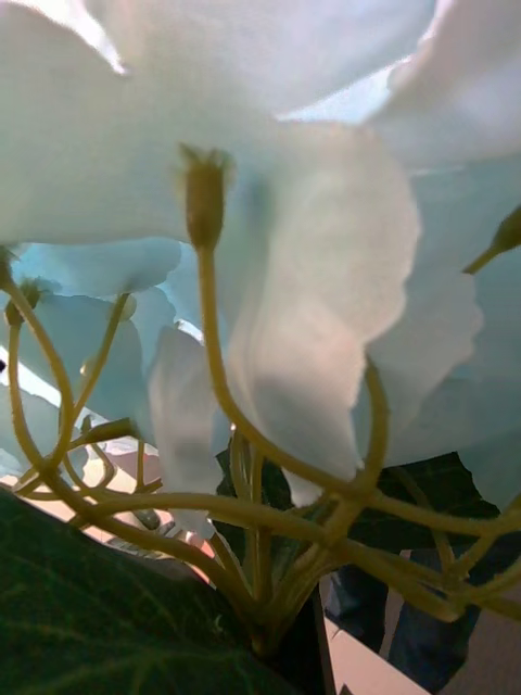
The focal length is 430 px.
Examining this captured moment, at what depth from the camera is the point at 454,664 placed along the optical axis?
0.874m

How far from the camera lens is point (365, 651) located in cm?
45.5
